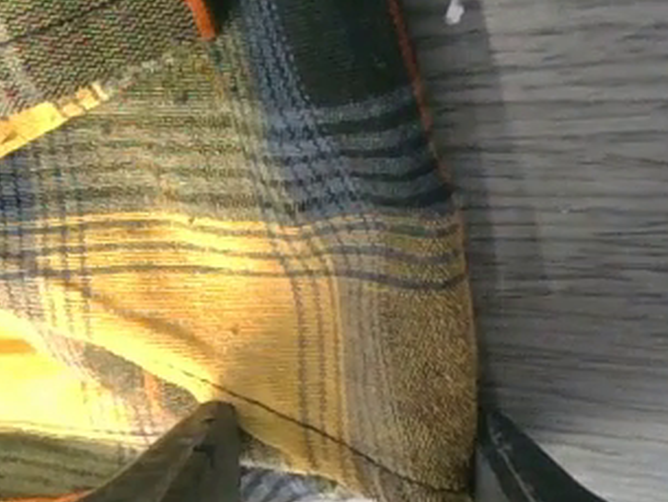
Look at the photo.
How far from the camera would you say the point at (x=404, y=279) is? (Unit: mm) 125 mm
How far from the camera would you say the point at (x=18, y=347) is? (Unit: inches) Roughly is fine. 7 in
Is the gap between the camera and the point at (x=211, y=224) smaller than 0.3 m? yes
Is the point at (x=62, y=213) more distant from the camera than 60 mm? yes
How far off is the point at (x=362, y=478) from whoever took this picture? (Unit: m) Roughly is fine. 0.14 m
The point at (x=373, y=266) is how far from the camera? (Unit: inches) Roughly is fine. 5 in
